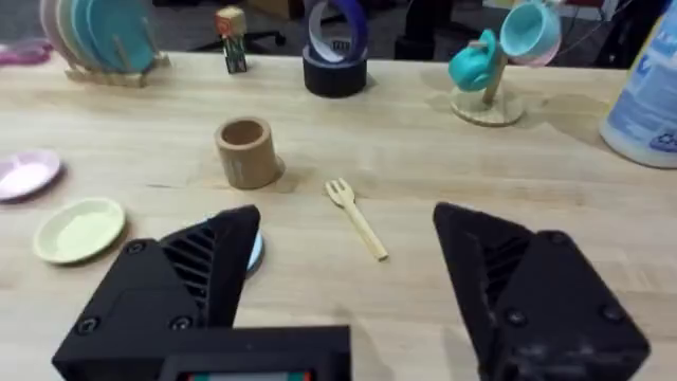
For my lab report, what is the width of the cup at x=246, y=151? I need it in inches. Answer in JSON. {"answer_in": 2.1}
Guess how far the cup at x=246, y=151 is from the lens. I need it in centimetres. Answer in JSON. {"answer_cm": 38.9}
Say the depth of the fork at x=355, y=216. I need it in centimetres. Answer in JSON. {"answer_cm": 39.3}
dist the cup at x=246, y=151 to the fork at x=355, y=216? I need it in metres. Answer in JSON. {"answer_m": 0.127}
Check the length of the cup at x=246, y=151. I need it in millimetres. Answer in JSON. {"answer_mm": 78}
